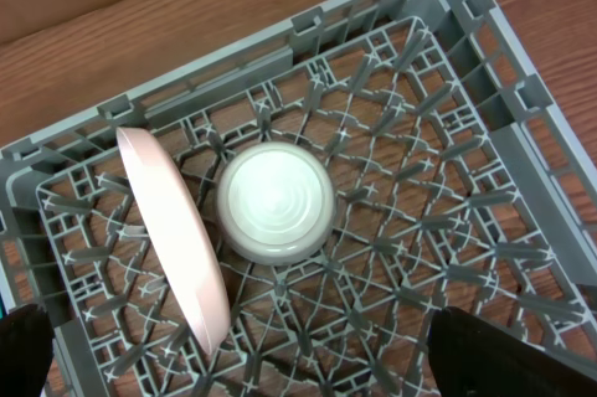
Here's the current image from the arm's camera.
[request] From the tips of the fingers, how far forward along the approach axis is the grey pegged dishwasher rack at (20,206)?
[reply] 0.285 m.
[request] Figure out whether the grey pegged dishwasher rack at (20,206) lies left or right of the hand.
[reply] Left.
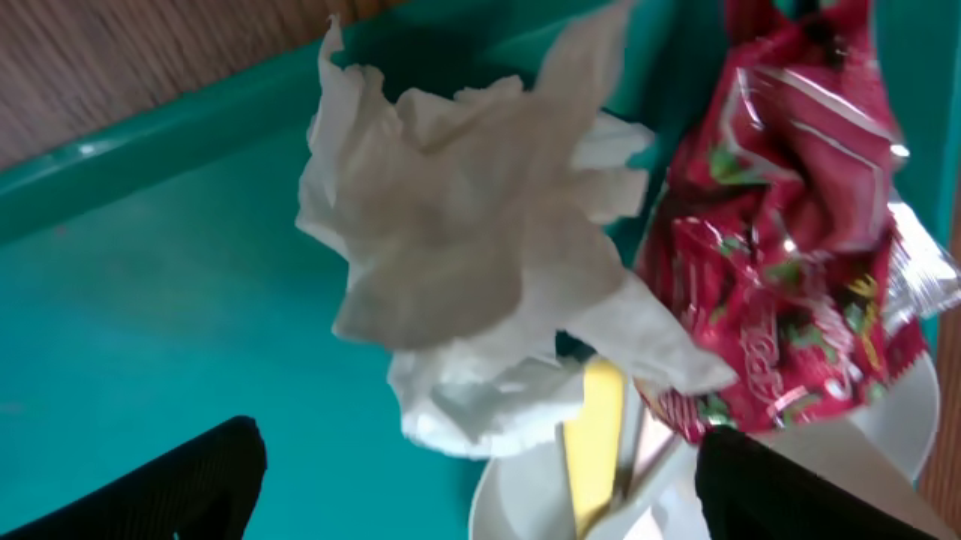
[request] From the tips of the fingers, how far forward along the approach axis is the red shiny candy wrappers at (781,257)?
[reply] 0.041 m.
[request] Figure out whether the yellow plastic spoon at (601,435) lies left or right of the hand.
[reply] Right.
